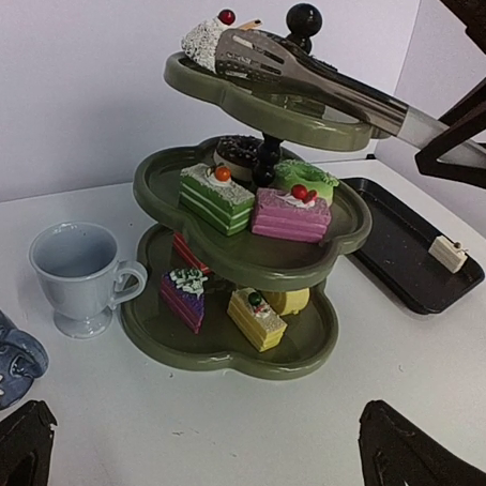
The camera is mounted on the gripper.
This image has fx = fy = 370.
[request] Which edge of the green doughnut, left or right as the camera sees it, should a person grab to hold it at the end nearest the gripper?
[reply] Left
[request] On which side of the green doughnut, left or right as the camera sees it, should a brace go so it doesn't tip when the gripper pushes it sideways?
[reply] Right
